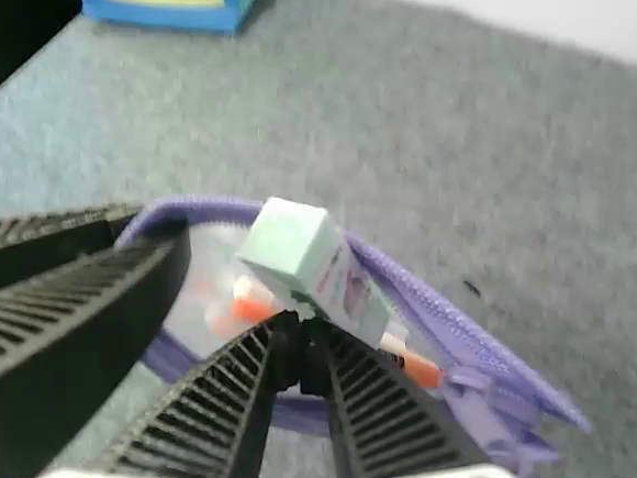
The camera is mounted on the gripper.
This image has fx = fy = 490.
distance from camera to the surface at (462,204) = 34.9 cm
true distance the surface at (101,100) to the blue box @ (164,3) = 11.4 cm
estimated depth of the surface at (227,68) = 46.6 cm
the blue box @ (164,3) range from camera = 49.5 cm
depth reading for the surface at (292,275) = 11.9 cm
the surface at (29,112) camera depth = 49.1 cm
